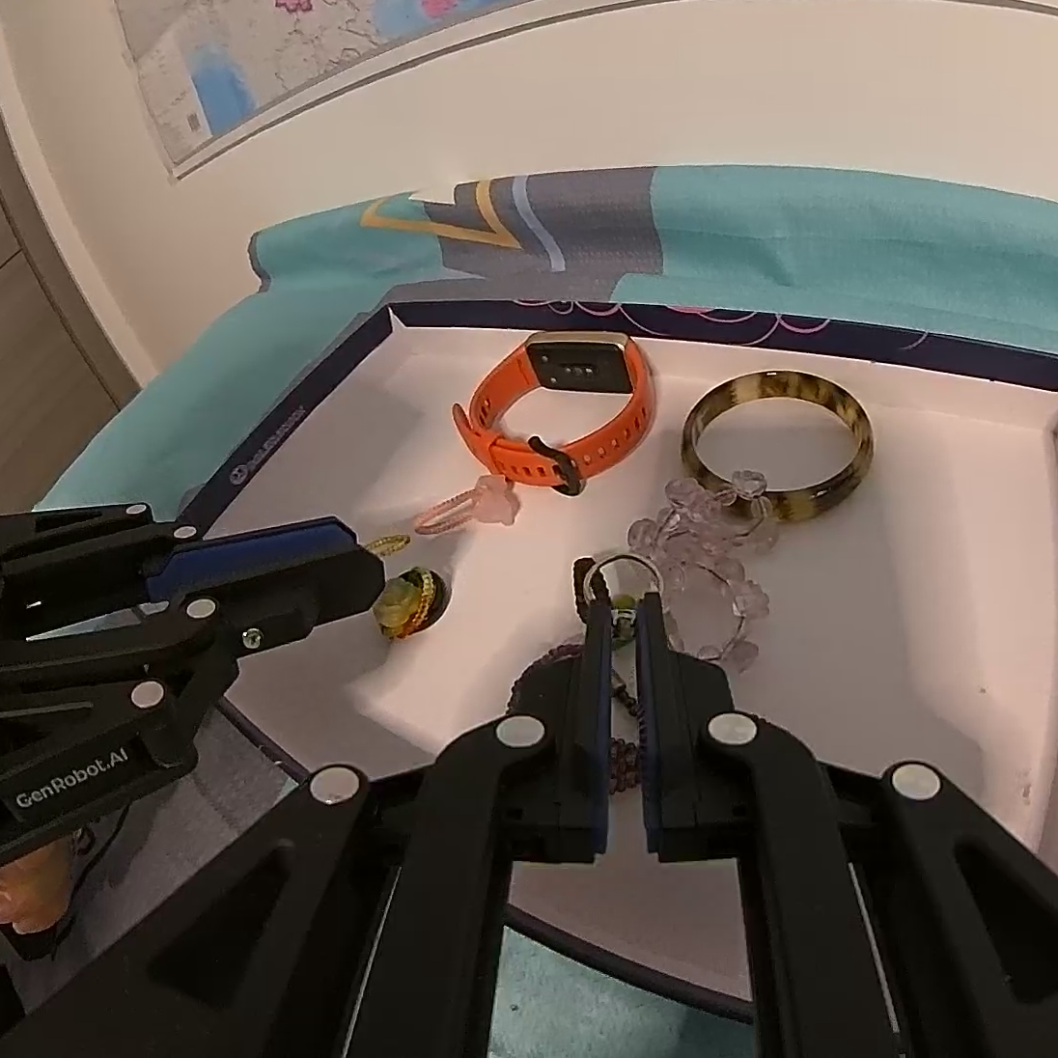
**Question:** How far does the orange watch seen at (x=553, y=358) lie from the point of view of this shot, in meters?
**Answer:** 0.219

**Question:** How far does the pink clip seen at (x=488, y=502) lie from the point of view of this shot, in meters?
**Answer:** 0.190

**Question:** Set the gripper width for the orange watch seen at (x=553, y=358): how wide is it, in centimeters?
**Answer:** 6.6

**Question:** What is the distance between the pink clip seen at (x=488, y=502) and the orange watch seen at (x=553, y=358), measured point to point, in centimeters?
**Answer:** 6.3

